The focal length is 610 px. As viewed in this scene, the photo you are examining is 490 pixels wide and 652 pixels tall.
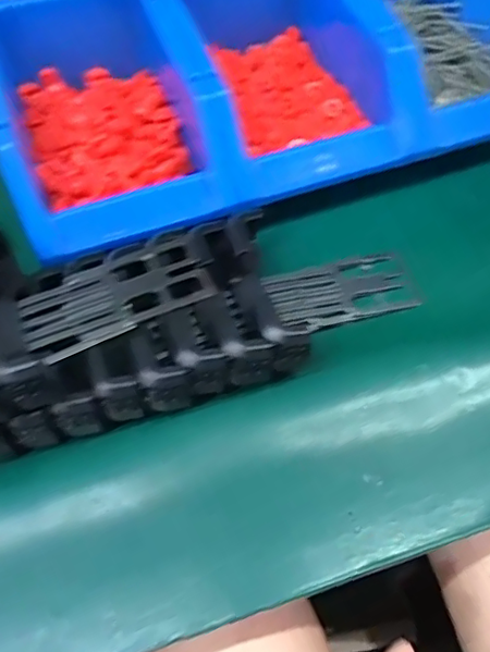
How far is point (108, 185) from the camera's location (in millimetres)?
402

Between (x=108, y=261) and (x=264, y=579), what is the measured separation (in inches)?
7.49

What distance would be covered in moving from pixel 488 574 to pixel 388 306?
7.42 inches

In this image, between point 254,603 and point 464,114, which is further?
point 464,114

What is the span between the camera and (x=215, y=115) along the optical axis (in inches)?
14.28

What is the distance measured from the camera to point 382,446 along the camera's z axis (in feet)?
1.071

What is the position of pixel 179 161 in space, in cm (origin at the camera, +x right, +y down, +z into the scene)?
(-4.4, -10.9, 41.8)

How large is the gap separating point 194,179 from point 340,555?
0.229m

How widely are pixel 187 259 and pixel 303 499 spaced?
144 mm

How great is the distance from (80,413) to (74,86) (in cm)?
26.7

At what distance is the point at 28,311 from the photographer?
32.4cm

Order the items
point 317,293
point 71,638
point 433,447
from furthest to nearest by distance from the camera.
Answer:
point 317,293
point 433,447
point 71,638

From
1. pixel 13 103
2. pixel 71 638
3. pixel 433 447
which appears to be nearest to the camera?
pixel 71 638

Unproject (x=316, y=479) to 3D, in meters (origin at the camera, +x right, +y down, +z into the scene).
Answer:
(0.038, 0.083, 0.322)

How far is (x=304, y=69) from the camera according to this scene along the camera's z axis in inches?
18.37

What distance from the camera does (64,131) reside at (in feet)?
1.396

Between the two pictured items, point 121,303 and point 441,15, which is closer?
point 121,303

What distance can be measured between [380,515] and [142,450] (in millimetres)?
131

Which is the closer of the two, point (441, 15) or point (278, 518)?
point (278, 518)

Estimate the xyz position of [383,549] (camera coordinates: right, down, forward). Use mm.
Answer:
(72, 115, 305)

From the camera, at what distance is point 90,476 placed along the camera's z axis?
1.055 feet

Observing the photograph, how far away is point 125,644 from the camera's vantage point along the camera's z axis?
28.4 cm

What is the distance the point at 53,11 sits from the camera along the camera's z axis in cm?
42.4
